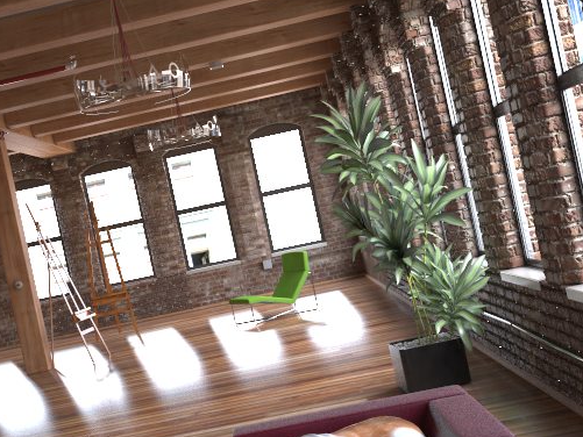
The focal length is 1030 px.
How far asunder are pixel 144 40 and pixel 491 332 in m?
4.38

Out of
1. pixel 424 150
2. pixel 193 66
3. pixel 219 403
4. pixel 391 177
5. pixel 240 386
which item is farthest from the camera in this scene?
pixel 193 66

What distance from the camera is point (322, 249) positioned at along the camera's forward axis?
1764 cm

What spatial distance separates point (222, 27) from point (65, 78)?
2344mm

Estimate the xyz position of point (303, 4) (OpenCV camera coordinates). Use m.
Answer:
(0.10, -2.02, 9.84)

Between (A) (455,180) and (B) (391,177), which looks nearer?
(B) (391,177)

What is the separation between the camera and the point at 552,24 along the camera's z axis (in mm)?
5319

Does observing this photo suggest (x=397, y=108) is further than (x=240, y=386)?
Yes

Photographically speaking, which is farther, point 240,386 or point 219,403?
point 240,386

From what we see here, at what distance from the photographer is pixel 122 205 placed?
17.7 metres

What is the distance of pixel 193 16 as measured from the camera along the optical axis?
982 cm

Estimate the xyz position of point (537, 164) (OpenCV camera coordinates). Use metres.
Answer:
(1.25, -0.28, 5.47)

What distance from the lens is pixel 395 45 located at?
32.0 ft

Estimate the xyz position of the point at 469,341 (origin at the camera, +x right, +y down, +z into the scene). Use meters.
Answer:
(1.14, 0.80, 6.83)

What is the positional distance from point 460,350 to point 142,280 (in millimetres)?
11319

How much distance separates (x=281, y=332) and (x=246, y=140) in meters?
6.38

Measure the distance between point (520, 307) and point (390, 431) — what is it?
128 inches

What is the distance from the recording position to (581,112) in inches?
202

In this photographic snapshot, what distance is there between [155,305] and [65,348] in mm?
2486

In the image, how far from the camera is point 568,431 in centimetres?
526

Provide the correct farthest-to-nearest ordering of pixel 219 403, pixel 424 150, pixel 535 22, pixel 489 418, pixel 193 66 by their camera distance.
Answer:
pixel 193 66
pixel 424 150
pixel 219 403
pixel 535 22
pixel 489 418

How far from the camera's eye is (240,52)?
37.1ft

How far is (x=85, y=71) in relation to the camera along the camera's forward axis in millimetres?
6725
